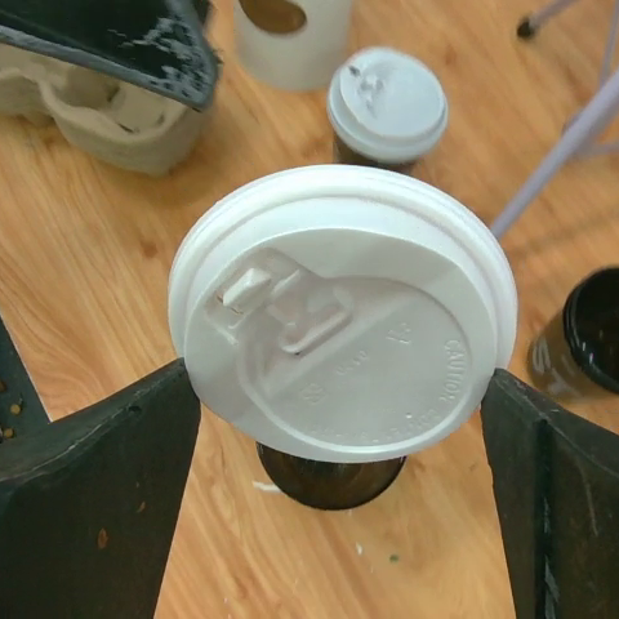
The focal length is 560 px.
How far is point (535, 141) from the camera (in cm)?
53.7
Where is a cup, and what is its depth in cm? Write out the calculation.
Location: (615, 344)
Endpoints: (606, 269), (615, 393)
Size in pixels = sqrt((615 - 606)**2 + (393 - 269)**2) = 124 px
Physical size ~ 8.5 cm
Depth = focal length * physical size / size in pixels = 560 * 8.5 / 124 = 38.4 cm
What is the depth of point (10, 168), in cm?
44.3
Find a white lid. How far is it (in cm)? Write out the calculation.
Location: (346, 308)
Endpoints: (169, 314), (516, 314)
Size in pixels = 516 - 169 = 347 px
Physical size ~ 8.5 cm
Depth = focal length * physical size / size in pixels = 560 * 8.5 / 347 = 13.7 cm
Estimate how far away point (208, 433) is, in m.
0.394
